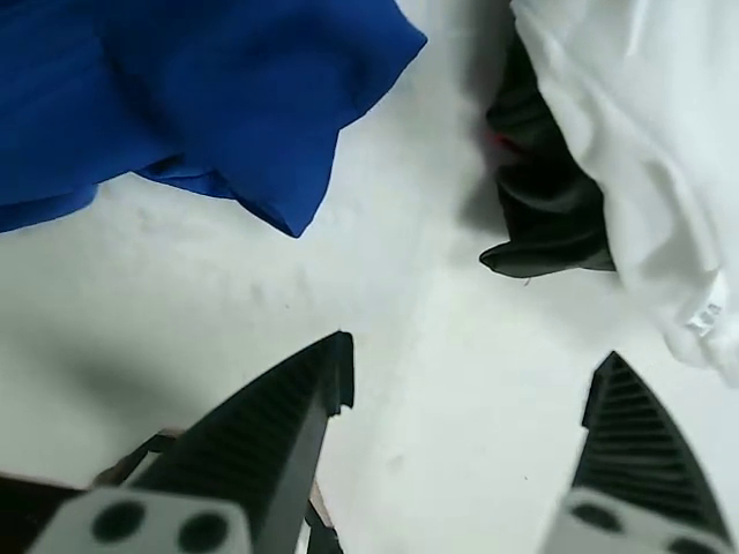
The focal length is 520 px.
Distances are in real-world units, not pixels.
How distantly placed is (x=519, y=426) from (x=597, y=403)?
0.152m

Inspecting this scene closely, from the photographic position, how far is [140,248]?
217 mm

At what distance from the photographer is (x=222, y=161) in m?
0.186

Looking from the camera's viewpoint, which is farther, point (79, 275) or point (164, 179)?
point (79, 275)

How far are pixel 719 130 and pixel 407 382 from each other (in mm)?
161

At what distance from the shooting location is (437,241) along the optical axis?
20.9 cm

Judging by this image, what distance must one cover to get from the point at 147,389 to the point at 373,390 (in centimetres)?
10.8

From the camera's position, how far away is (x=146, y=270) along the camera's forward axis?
0.221 meters

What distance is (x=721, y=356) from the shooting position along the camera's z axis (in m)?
0.165

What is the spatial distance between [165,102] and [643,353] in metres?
0.216

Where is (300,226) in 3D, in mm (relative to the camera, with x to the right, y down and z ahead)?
(-31, -19, 200)

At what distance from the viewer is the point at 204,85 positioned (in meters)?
0.179

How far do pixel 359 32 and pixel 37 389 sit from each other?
0.734 ft

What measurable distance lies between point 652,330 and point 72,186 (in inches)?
9.48

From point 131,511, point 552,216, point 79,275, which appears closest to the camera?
point 131,511

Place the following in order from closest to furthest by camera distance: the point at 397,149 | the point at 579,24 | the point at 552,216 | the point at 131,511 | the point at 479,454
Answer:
the point at 131,511, the point at 579,24, the point at 552,216, the point at 397,149, the point at 479,454

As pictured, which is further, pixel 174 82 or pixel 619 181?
pixel 174 82

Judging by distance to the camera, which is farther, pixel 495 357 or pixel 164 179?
pixel 495 357

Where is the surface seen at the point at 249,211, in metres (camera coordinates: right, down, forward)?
(-0.050, -0.025, 0.198)

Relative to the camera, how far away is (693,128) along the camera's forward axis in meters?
0.119

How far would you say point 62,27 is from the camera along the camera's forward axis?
0.180 m

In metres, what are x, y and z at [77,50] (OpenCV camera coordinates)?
(-0.106, -0.080, 0.183)

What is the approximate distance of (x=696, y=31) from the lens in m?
0.108
